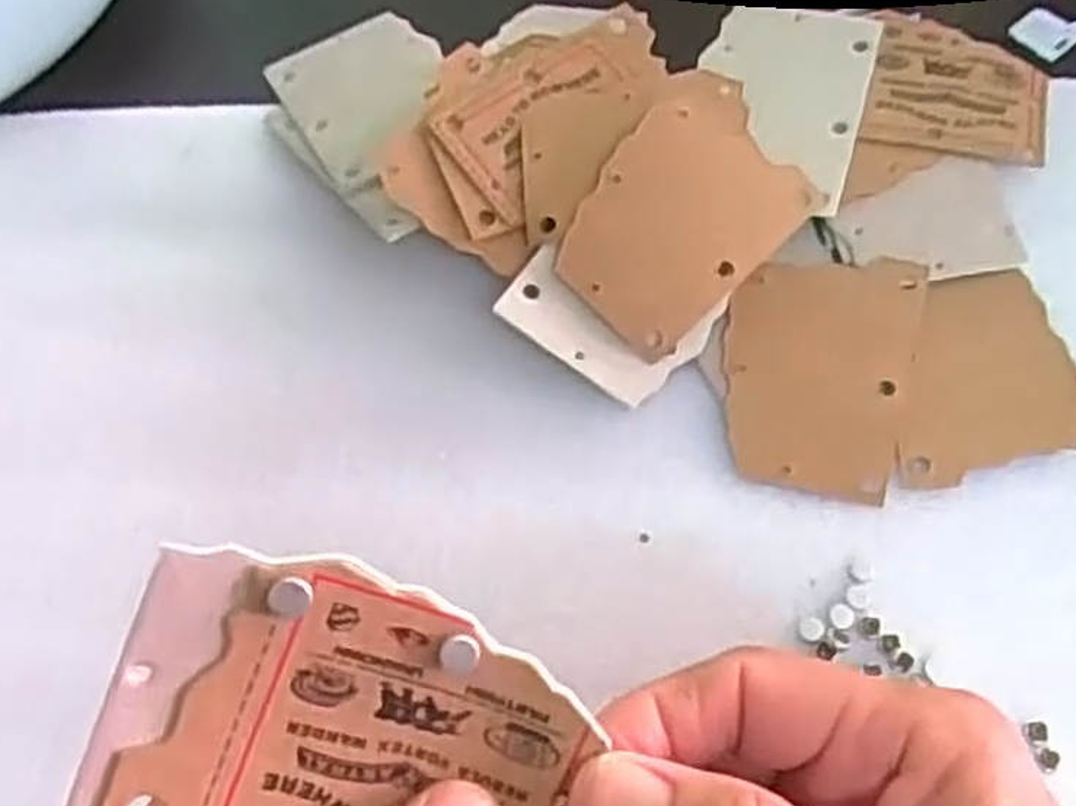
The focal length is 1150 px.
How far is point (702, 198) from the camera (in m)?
0.345
